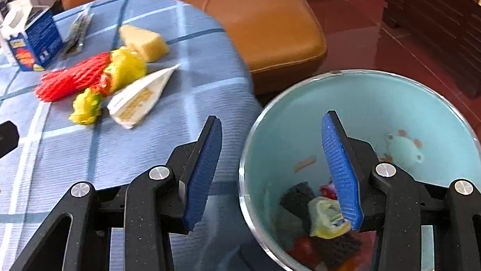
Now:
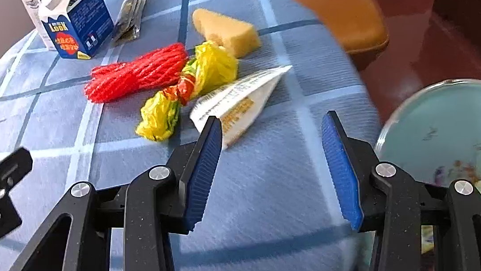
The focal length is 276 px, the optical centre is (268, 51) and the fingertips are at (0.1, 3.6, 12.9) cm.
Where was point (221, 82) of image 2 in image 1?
[133, 79]
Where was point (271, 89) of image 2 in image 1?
[164, 82]
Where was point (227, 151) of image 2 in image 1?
[132, 130]
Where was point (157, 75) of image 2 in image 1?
[88, 77]
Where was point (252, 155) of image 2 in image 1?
[148, 132]
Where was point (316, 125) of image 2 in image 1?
[196, 108]
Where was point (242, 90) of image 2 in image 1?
[143, 83]
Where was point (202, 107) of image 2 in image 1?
[116, 97]
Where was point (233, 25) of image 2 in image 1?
[146, 35]
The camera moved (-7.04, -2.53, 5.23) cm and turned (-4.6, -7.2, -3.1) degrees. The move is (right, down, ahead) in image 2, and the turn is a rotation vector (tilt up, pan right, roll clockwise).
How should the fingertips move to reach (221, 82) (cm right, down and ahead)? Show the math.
In image 1: (133, 79)
Lens distortion: too large to triangulate
Estimated depth ~ 22.6 cm
Right of the camera = (x - centre x) * depth / focal length = (221 - 268) * 22.6 / 276 = -3.8 cm
Down from the camera = (y - centre y) * depth / focal length = (82 - 51) * 22.6 / 276 = 2.5 cm
From the fingertips = (right, down, depth) - fingertips = (-3.8, 2.5, 22.6) - (0.1, 3.6, 12.9) = (-3.9, -1.1, 9.7) cm
Between the fingers? no
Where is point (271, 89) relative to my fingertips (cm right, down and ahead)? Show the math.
In image 1: (164, 82)
Lens distortion: too large to triangulate
Estimated depth ~ 21.0 cm
Right of the camera = (x - centre x) * depth / focal length = (271 - 268) * 21.0 / 276 = 0.2 cm
Down from the camera = (y - centre y) * depth / focal length = (89 - 51) * 21.0 / 276 = 2.9 cm
From the fingertips = (right, down, depth) - fingertips = (0.2, 2.9, 21.0) - (0.1, 3.6, 12.9) = (0.1, -0.7, 8.1) cm
Between the fingers? no
